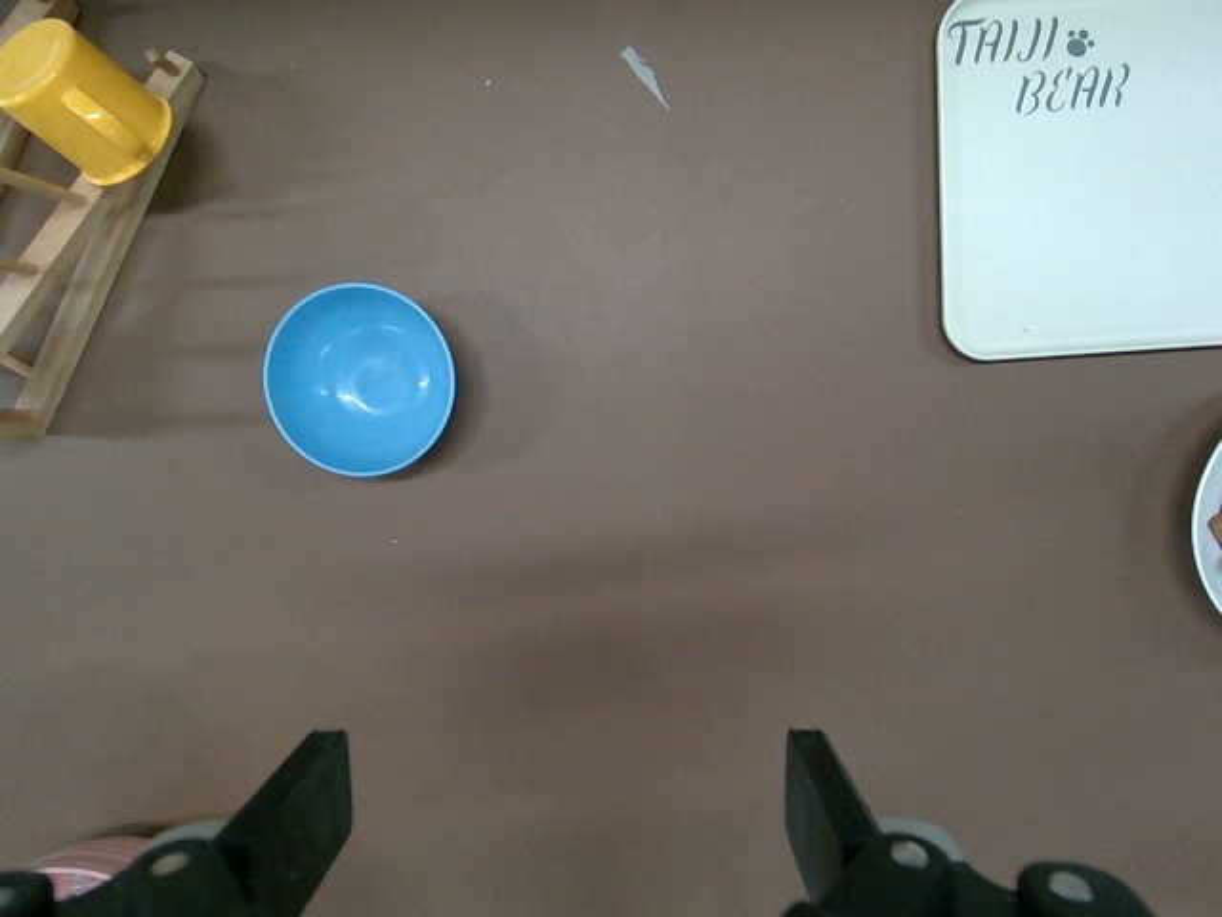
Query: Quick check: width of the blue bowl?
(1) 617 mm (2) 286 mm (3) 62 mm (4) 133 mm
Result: (4)
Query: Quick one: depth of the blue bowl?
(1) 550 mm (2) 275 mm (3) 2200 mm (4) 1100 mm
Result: (1)
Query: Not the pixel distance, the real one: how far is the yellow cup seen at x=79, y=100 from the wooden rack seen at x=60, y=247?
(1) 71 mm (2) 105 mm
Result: (2)
